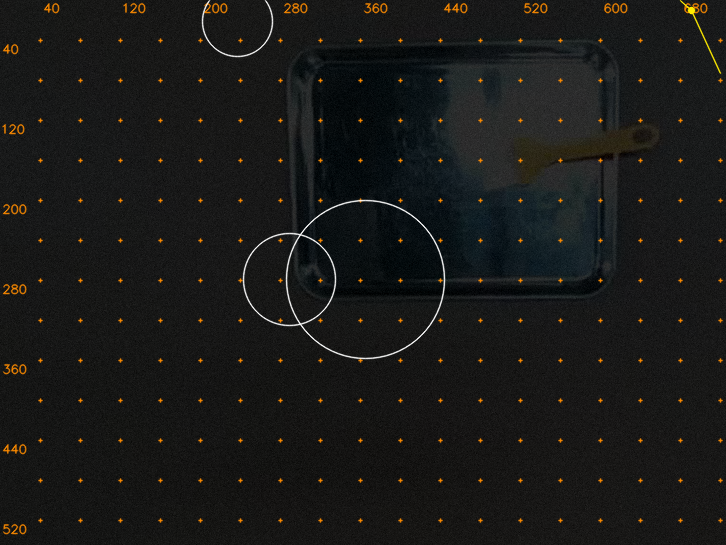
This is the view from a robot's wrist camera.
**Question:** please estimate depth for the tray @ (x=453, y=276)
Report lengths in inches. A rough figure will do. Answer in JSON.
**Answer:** {"answer_in": 25}

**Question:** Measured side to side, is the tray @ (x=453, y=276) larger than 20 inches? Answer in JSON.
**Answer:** {"answer": false}

